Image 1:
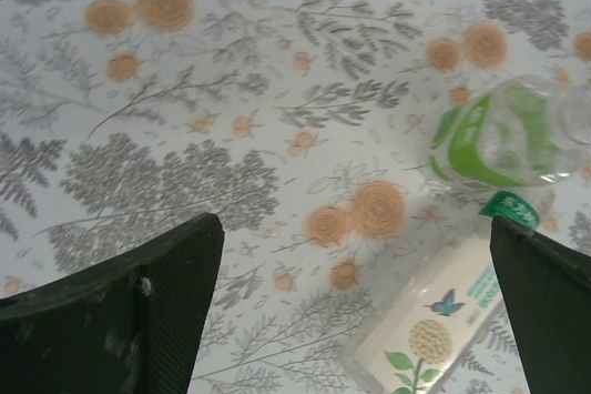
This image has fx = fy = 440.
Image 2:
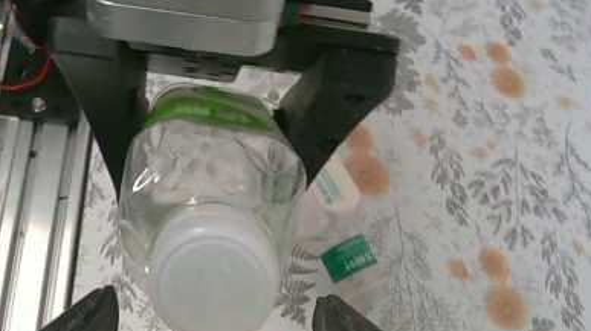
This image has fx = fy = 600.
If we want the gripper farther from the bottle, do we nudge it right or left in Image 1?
left

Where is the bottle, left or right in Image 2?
left

